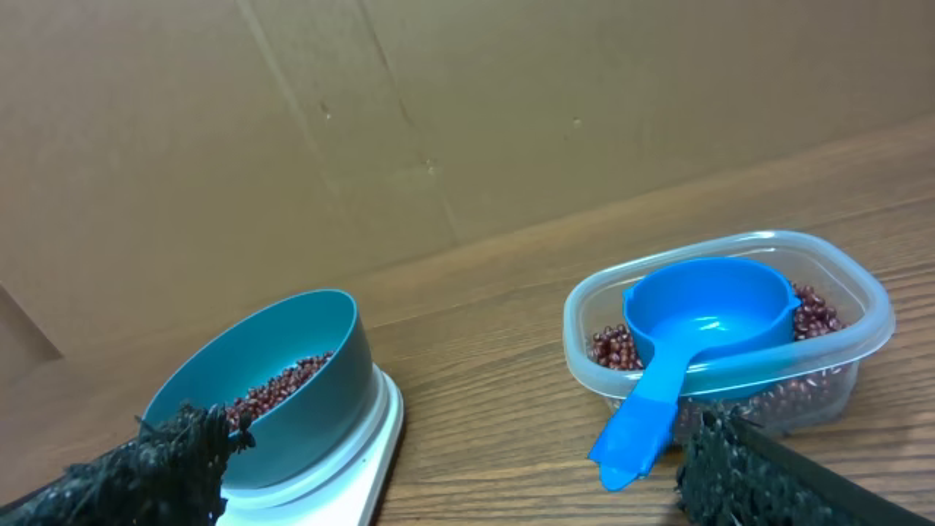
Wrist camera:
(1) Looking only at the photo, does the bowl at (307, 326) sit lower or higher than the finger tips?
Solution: higher
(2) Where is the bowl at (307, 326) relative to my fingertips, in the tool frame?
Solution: left 0.141 m, then down 0.157 m, then forward 0.286 m
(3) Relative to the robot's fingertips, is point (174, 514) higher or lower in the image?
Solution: lower
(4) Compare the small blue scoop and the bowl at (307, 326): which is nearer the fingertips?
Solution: the small blue scoop
